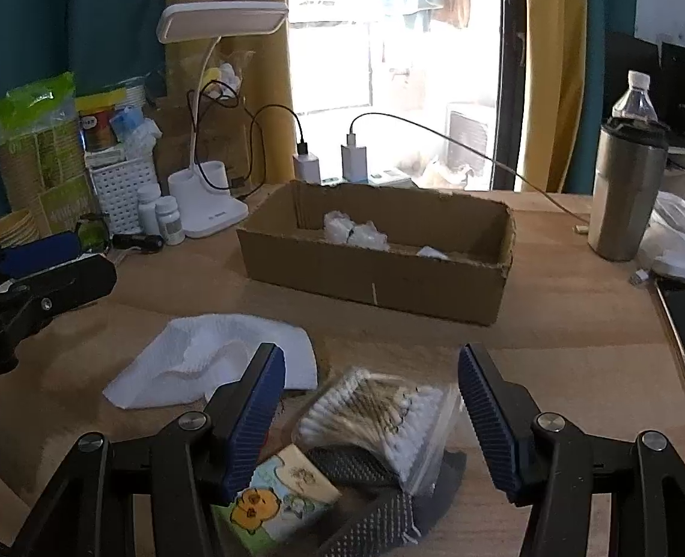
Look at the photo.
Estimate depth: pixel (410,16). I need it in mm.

about 1410 mm

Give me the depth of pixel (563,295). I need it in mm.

about 332 mm

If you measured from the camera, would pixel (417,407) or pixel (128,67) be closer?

pixel (417,407)

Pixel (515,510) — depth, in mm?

about 175 mm

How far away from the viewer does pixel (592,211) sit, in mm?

about 376 mm

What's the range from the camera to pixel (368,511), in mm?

about 168 mm

